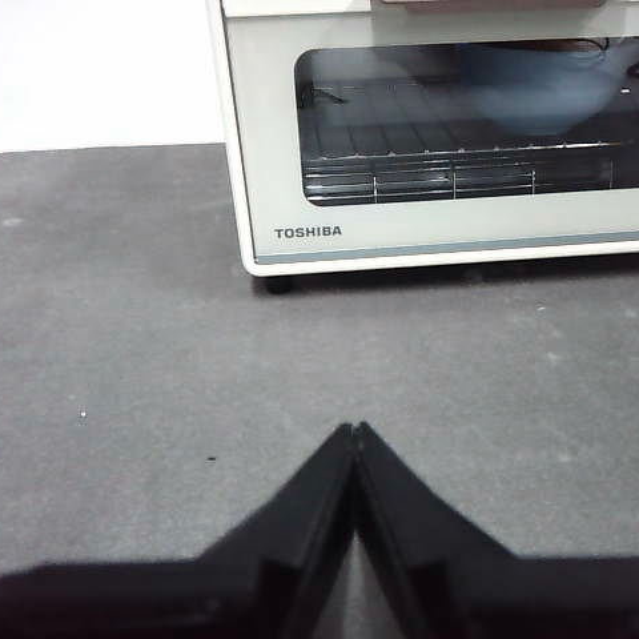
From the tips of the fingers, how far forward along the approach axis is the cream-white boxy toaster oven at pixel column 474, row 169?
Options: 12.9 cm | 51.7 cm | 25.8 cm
25.8 cm
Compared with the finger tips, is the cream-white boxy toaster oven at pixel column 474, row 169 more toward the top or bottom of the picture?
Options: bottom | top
top
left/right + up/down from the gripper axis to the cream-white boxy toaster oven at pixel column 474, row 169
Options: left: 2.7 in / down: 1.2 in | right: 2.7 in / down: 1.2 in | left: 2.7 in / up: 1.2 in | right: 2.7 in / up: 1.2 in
right: 2.7 in / up: 1.2 in
